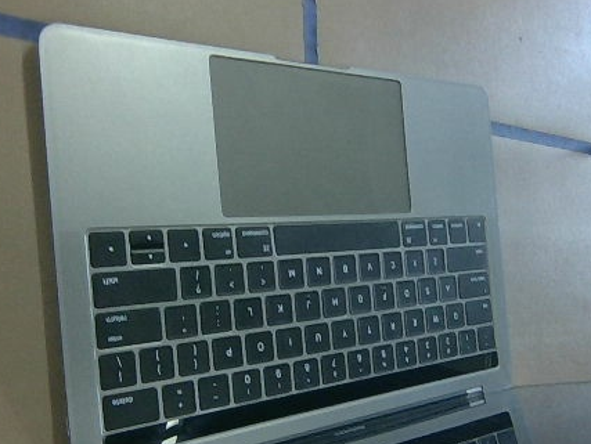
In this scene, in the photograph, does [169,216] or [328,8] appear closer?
[169,216]

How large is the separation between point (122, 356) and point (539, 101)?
1.253 feet

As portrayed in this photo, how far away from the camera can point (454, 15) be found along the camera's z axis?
1.529ft

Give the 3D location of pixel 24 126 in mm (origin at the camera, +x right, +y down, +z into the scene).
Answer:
(-121, -42, 294)

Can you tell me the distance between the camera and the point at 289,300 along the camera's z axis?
353mm

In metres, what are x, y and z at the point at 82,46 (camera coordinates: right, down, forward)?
(-0.098, -0.081, 0.305)

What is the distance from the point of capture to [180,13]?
34.5 centimetres

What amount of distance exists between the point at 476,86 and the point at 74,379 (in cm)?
33.1

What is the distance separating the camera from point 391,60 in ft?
1.400

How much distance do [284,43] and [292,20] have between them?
0.017m

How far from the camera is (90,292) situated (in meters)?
0.294

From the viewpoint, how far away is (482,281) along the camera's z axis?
44.2cm

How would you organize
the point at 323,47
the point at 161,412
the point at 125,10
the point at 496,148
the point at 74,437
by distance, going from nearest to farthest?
the point at 74,437, the point at 161,412, the point at 125,10, the point at 323,47, the point at 496,148

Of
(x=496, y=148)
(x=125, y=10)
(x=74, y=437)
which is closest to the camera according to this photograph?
(x=74, y=437)

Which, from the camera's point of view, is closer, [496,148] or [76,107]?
[76,107]

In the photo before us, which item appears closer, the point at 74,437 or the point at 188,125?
the point at 74,437

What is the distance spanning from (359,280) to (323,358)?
5.3 cm

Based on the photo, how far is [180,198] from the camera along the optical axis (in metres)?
0.324

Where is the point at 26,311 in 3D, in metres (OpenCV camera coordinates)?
(-0.118, 0.040, 0.285)

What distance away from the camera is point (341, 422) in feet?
1.190

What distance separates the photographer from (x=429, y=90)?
0.433 meters

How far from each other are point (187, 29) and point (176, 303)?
14.3 centimetres

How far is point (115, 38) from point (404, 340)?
23.7cm
